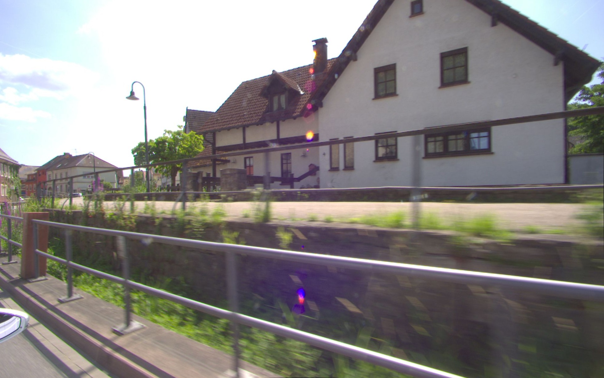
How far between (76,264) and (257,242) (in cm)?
544

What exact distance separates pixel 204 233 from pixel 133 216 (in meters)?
2.15

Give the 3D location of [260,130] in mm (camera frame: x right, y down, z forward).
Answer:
(-2320, -3386, 17022)

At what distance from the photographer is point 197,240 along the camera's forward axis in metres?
4.67

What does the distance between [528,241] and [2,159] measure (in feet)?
227

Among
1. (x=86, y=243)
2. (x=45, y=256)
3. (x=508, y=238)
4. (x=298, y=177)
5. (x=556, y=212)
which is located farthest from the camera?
(x=298, y=177)

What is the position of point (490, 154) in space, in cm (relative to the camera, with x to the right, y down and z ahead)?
(674, -139, 1107)

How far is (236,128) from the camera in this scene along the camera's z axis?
55.0 ft

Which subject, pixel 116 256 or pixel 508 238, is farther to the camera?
pixel 116 256

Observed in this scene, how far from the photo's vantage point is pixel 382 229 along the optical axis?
3.25 meters

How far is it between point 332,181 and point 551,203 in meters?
7.03

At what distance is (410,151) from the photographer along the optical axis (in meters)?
12.5

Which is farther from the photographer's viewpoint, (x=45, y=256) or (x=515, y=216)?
(x=45, y=256)

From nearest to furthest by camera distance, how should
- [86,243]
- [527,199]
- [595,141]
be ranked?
[527,199]
[86,243]
[595,141]

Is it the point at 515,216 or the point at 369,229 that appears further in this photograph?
the point at 515,216

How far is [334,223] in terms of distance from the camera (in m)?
3.81

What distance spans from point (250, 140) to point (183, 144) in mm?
15572

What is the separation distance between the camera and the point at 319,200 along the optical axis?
9081 millimetres

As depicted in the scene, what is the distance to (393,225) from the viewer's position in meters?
3.28

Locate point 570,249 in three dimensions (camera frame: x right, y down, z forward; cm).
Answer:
(197, 39, 227)

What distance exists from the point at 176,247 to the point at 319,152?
12.1 metres

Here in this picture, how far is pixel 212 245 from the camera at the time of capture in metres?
4.55

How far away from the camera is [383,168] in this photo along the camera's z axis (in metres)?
13.1
